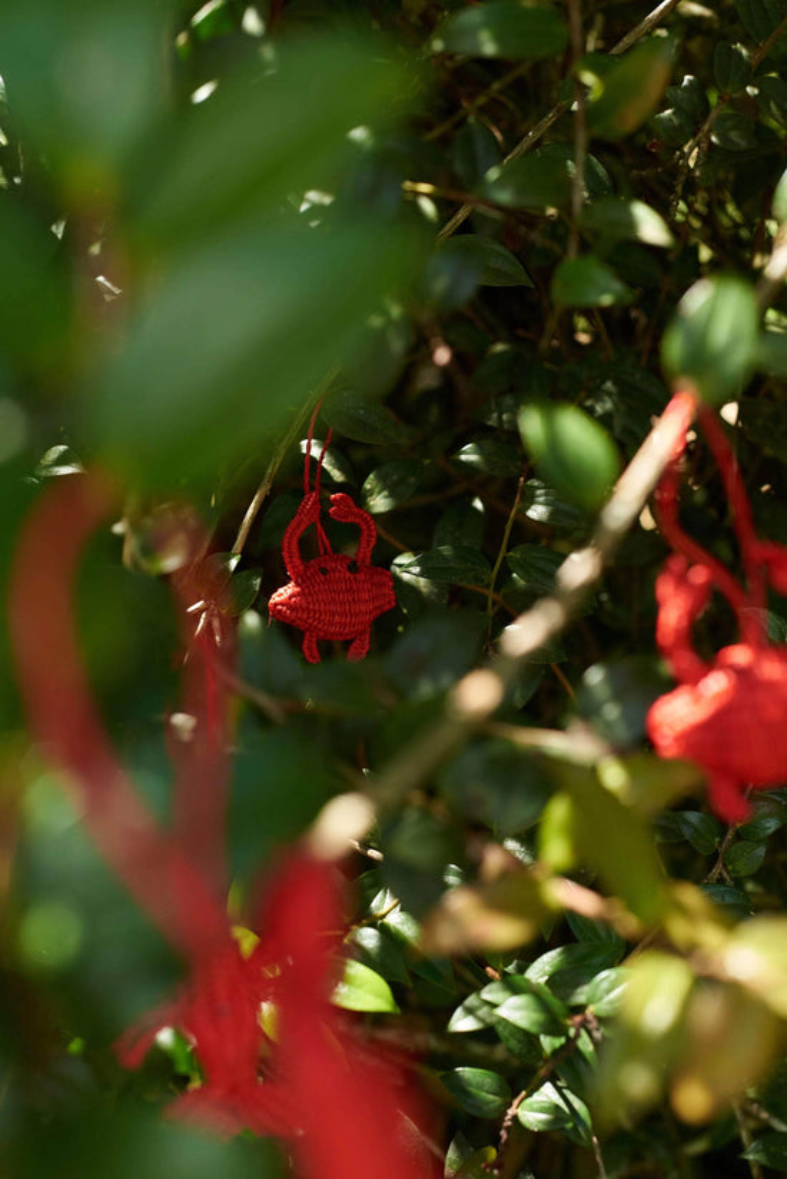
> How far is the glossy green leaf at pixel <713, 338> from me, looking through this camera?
roughly 38 centimetres
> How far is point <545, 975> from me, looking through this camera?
roughly 59 centimetres
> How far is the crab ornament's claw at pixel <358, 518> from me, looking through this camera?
roughly 58 centimetres
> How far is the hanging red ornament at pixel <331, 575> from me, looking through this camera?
roughly 57 centimetres
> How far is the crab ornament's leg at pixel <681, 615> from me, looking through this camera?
roughly 39 centimetres
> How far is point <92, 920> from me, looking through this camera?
roughly 34 centimetres
